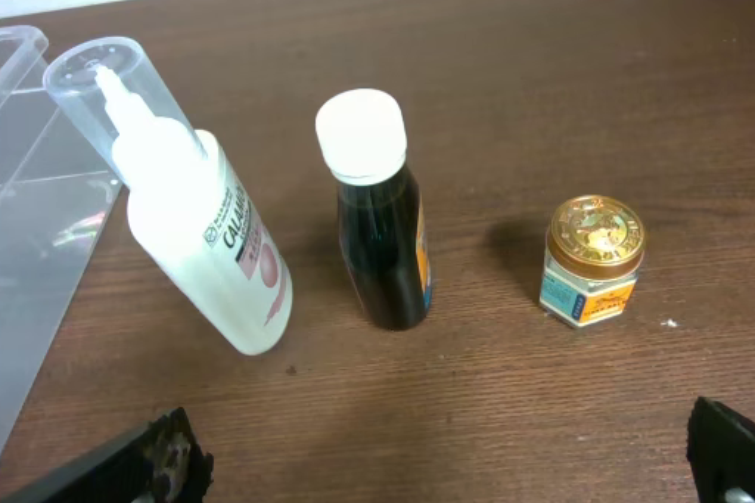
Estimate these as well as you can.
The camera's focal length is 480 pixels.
Query: Can you see if the dark bottle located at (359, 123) is left of the fingertips?
Result: yes
Query: Along the approach direction, how far must the gripper still advance to reach the dark bottle?
Result: around 9 cm
Query: Tell me the gap between the fingertips and the jar.
Result: around 13 cm
Query: In the gripper's frame of reference, is the dark bottle up or down from the jaws' axis, and how much?
Result: 5 cm up
